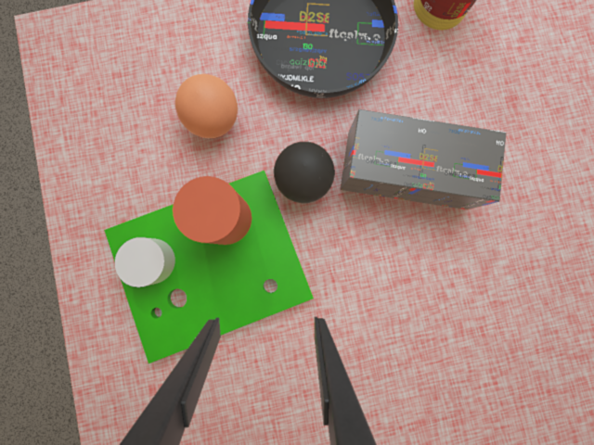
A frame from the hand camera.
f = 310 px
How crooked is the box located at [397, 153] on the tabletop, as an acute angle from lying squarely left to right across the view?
9°
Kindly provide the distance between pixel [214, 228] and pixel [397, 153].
16.4 centimeters
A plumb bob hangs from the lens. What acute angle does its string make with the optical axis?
5°
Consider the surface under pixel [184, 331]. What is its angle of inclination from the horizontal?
0°
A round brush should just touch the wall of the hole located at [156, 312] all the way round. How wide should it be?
1.0 centimeters
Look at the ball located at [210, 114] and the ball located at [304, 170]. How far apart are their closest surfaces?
5.4 centimeters
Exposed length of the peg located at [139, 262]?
2.5 centimeters
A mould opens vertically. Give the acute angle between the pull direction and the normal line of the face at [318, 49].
0°
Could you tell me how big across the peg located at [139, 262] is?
4.3 centimeters
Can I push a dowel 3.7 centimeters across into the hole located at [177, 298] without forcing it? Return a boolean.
false
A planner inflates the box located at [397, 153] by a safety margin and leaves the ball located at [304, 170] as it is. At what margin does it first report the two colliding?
1.0 centimeters
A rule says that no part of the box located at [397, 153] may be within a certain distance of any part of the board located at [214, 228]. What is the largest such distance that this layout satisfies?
6.4 centimeters
